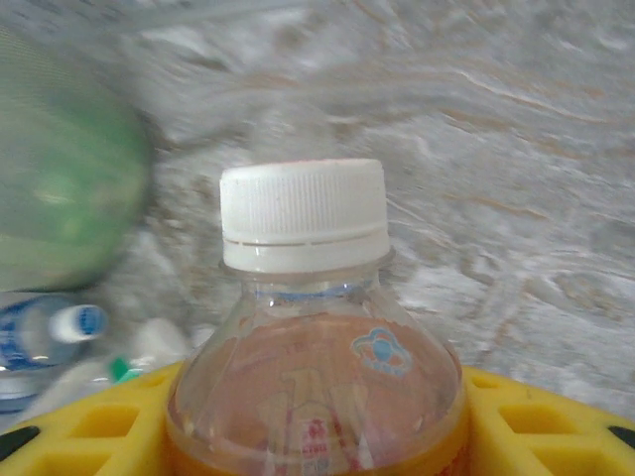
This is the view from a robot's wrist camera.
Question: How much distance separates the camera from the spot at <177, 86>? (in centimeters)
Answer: Roughly 38.4 cm

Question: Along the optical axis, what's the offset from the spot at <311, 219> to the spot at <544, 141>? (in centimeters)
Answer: Roughly 17.9 cm

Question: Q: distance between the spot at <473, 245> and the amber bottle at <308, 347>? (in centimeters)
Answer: Roughly 21.5 cm

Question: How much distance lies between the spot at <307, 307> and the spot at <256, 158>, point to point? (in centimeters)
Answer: Roughly 27.8 cm

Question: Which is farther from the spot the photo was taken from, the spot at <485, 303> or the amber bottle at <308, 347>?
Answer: The spot at <485, 303>

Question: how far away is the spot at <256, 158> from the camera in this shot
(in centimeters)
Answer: Roughly 33.3 cm

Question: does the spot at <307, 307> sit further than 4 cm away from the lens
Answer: Yes

